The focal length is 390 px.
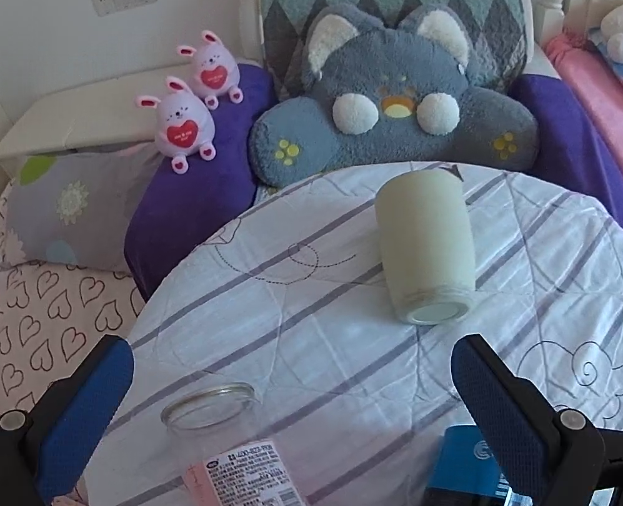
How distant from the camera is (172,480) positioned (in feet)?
0.776

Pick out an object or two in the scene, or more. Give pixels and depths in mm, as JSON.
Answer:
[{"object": "striped white cloth", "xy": [310, 315], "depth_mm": 312}, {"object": "pale cream cup", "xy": [423, 248], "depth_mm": 269}, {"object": "pink label", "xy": [238, 466], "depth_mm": 190}]

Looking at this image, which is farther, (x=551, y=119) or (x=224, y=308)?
(x=551, y=119)

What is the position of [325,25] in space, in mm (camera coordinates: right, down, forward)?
(36, -500, 744)

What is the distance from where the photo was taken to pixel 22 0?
2.949ft

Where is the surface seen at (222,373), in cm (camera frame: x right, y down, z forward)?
(-6.9, 9.6, 28.8)

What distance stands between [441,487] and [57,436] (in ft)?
0.658

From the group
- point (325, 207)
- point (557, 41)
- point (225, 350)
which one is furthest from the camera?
point (557, 41)

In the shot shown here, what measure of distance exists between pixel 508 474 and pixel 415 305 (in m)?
0.190

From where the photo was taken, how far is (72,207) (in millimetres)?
869

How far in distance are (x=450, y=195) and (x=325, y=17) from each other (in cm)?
66.6

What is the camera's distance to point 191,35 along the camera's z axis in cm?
105.7

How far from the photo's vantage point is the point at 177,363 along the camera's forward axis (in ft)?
0.969

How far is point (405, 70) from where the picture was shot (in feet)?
2.374

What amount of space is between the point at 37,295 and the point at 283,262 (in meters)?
0.916

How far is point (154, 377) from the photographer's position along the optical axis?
0.946 ft

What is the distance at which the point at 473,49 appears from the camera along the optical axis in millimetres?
731
